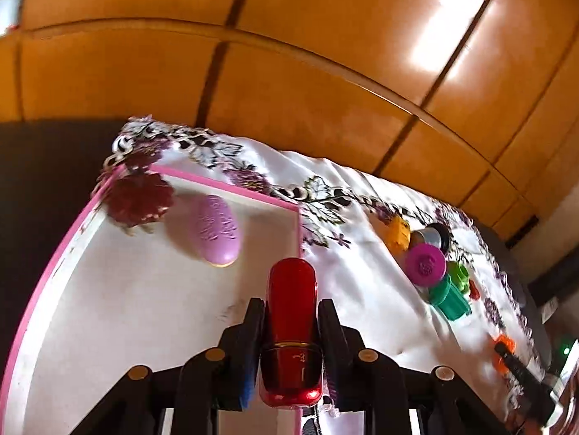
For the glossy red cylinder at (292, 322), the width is 0.02 m.
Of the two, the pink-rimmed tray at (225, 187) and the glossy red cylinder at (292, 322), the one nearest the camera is the glossy red cylinder.
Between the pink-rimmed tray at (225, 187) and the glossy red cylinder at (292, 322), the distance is 0.18 m.
